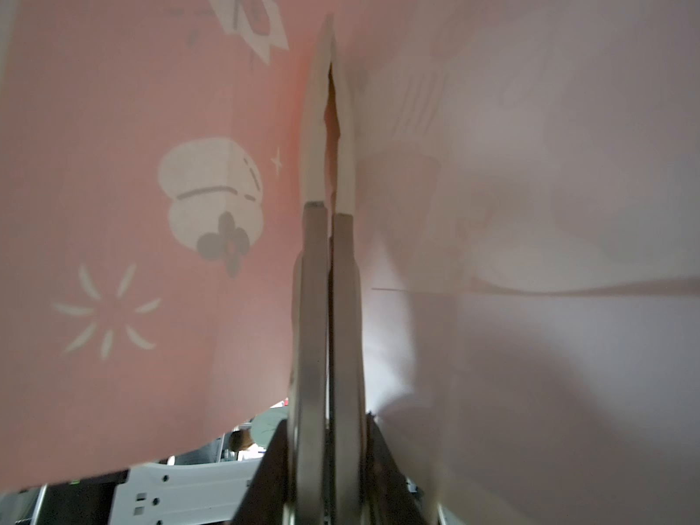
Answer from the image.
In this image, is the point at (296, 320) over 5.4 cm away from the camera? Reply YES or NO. YES.
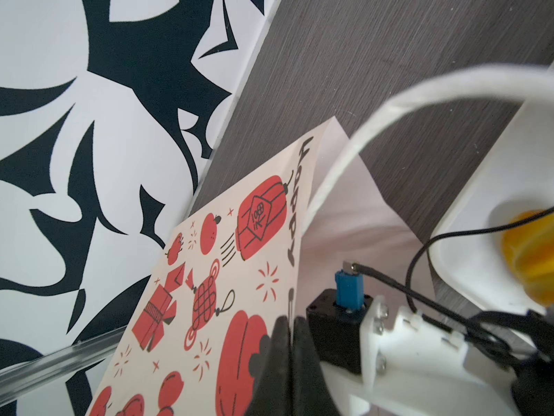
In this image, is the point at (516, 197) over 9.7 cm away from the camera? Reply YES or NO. YES.
